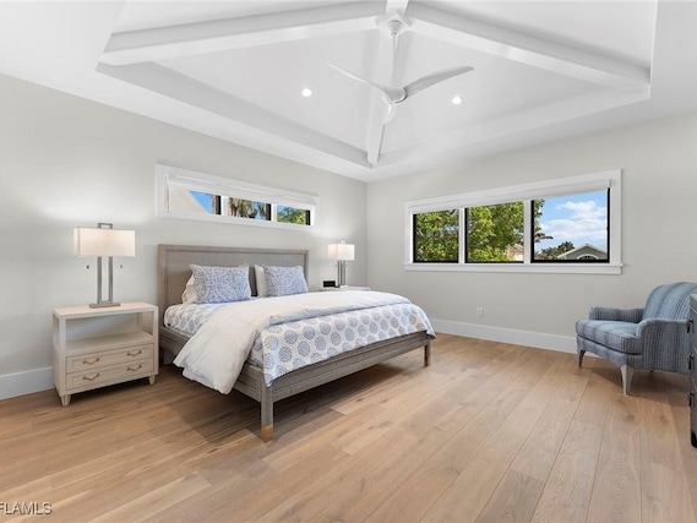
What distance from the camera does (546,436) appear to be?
2087 millimetres

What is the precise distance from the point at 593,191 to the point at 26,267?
18.7ft

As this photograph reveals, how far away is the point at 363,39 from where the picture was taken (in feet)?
9.98

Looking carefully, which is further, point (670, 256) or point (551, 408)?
point (670, 256)

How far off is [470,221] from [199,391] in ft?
13.4

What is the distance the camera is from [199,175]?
387 centimetres

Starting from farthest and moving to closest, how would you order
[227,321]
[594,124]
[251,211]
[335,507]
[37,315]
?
[251,211] > [594,124] > [37,315] > [227,321] > [335,507]

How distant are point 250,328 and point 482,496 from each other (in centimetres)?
162

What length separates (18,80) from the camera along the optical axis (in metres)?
2.84

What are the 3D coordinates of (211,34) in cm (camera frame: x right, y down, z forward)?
(-103, -170, 252)

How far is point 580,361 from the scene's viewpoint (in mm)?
3332

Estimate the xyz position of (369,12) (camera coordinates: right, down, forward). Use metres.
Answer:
(0.16, -1.84, 2.44)

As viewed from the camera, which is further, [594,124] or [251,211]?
[251,211]

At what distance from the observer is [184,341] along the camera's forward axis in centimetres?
303

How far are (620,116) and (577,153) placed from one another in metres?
0.55

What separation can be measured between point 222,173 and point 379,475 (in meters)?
3.66

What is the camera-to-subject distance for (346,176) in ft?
18.5

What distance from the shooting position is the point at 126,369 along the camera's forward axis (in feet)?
9.37

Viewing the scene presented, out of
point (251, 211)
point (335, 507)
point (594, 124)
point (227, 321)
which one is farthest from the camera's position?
point (251, 211)

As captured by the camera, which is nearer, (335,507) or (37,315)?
(335,507)

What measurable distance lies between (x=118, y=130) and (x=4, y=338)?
2.07 m

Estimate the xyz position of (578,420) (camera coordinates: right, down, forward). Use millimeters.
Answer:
(1627, 1123, 2277)

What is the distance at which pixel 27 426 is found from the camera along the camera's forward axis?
7.45 feet
